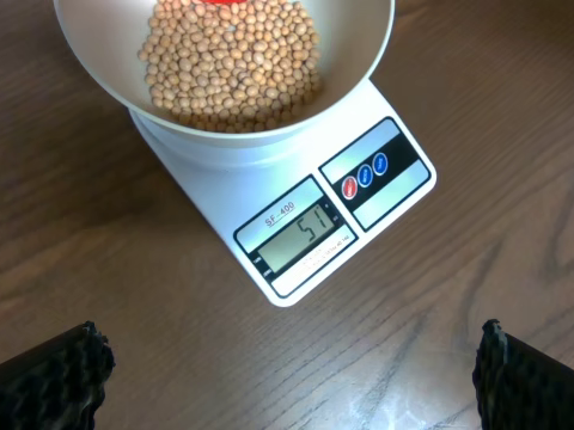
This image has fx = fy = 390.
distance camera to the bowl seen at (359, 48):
21.7 cm
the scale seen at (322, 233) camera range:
26.2 cm
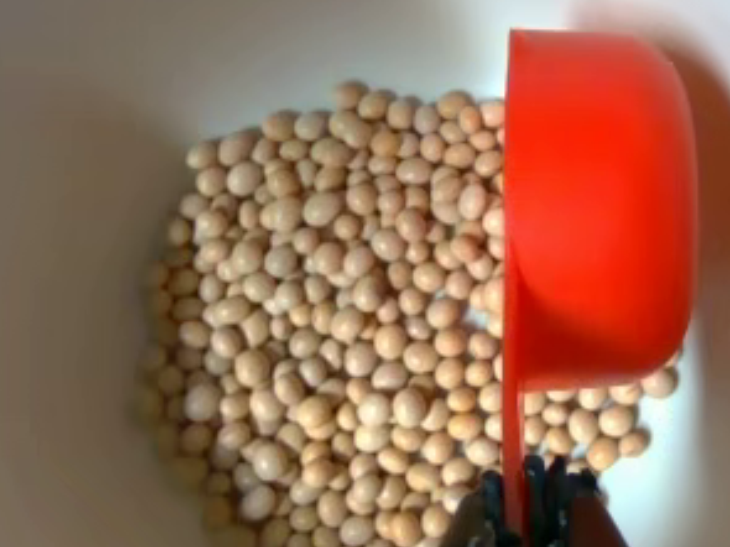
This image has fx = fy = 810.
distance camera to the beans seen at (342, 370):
18.3 cm
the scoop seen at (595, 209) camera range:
10.6 cm
